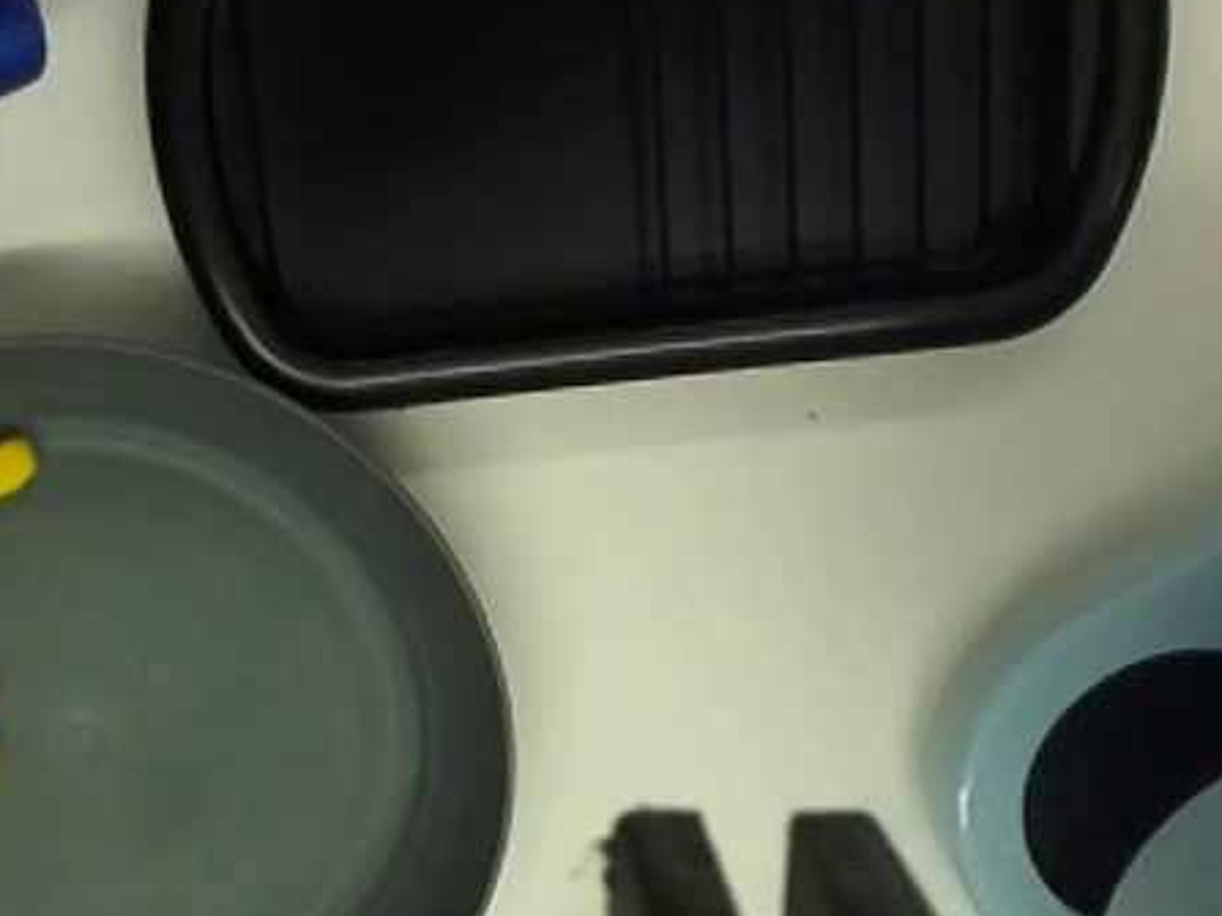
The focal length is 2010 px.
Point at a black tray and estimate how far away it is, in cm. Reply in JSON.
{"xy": [662, 39], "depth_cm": 52.7}
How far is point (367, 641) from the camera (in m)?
0.581
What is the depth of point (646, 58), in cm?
52.8
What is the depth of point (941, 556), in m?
0.581
